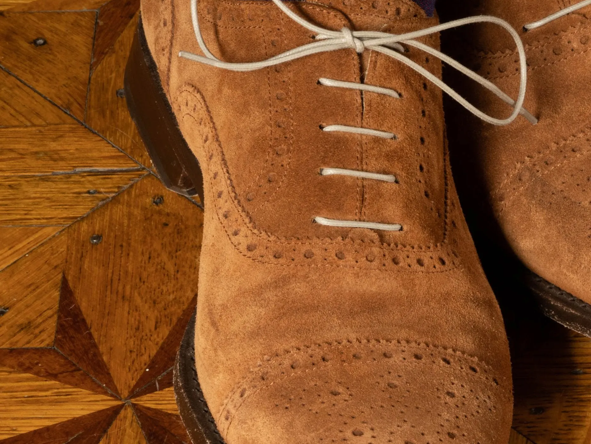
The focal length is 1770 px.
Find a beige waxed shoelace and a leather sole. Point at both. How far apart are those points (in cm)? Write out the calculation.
Beige waxed shoelace: pixel (360, 47), depth ~ 60.9 cm
Leather sole: pixel (200, 412), depth ~ 60.3 cm
Difference in the image plane ~ 13.6 cm
Depth difference = 60.9 - 60.3 = 0.6 cm
Total distance = sqrt(difference in the image plane**2 + depth difference**2) = sqrt(13.6**2 + 0.6**2) = 13.6 cm
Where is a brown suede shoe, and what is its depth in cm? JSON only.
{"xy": [324, 276], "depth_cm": 58.7}
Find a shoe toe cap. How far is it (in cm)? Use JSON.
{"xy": [375, 443], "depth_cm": 56.4}
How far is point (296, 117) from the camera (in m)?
0.60
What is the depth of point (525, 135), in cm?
63.9
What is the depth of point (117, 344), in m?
0.67
